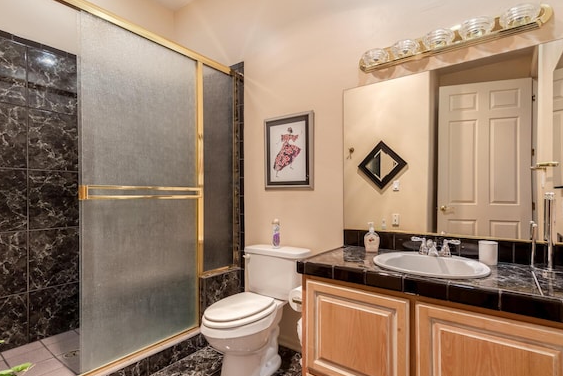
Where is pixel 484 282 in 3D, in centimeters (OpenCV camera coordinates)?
(75, 35, 106)

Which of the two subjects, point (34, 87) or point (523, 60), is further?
point (34, 87)

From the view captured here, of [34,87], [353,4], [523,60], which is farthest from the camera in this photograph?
[34,87]

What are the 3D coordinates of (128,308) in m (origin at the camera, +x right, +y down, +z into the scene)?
(-0.93, 0.74, 1.83)

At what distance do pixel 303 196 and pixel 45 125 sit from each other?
2.05 meters

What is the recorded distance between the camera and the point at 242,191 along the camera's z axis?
2.54 m

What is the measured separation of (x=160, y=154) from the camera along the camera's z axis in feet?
6.67

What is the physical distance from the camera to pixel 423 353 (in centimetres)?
109

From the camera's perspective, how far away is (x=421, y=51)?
1651 millimetres

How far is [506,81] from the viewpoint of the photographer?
145 cm

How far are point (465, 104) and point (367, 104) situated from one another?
53cm

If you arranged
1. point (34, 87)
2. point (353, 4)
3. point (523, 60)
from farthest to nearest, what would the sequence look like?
point (34, 87) → point (353, 4) → point (523, 60)

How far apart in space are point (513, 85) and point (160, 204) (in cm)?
212

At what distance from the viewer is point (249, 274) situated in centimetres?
220

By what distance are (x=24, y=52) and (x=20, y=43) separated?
59 mm

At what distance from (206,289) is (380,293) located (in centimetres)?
145

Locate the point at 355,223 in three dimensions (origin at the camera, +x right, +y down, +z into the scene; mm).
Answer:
(476, 229, 1889)

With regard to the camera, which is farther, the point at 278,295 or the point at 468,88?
the point at 278,295

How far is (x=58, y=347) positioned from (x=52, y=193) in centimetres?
114

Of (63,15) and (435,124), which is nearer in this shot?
(435,124)

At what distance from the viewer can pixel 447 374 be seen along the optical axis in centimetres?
103

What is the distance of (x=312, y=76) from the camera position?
2.12m

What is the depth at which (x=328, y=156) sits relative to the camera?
6.69 ft
